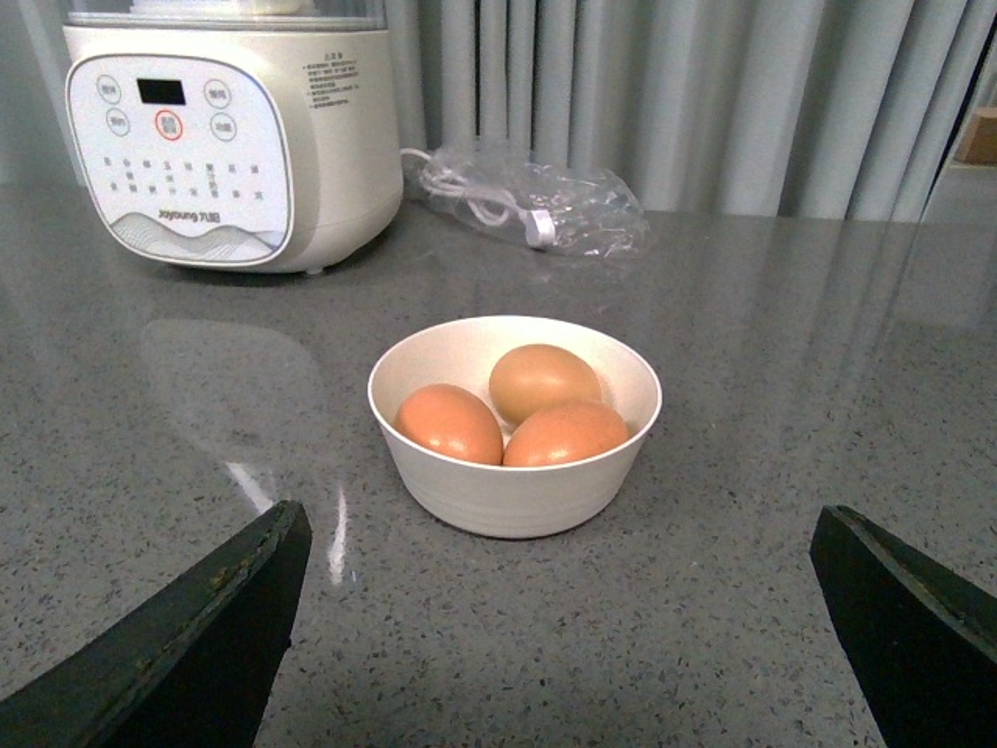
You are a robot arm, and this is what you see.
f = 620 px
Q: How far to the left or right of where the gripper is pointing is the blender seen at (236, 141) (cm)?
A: left: 17.4 cm
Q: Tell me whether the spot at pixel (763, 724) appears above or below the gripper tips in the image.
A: below
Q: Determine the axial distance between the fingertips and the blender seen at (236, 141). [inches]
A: 13.1 in
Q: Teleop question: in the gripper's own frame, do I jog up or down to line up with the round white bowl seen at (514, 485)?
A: down
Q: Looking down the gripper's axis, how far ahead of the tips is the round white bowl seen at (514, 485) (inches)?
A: 3.5 in
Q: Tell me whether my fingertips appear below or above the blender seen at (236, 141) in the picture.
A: below
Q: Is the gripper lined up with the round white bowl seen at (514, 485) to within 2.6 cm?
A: no
